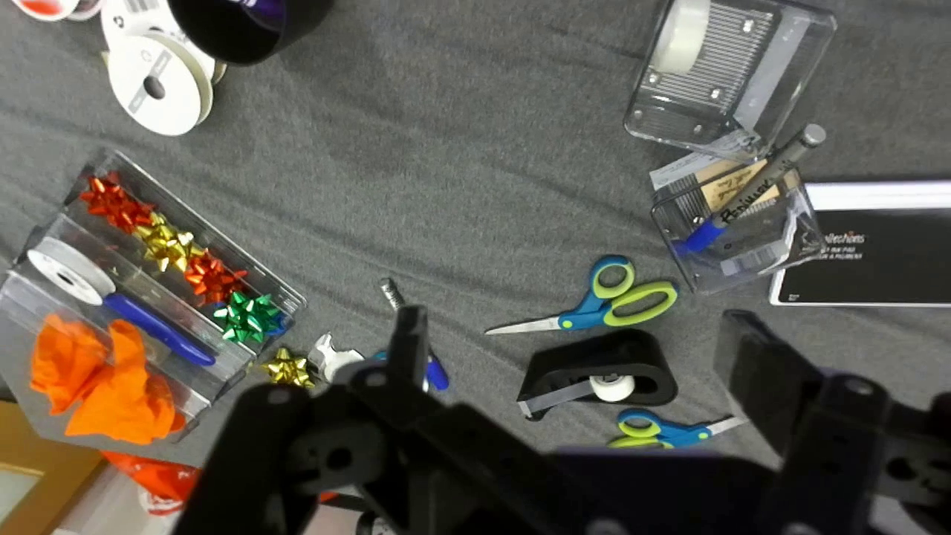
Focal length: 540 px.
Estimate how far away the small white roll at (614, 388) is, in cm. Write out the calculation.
Real size ≈ 4.2 cm
Opposite edges: (592, 388), (634, 388)
Size in the image = 634 - 592 = 42 px
Distance from the camera = focal length · real size / size in the image = 540 · 4.2 / 42 = 54.0 cm
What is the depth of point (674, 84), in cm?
43.1
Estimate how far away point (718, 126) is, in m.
0.43
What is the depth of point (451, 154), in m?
0.51
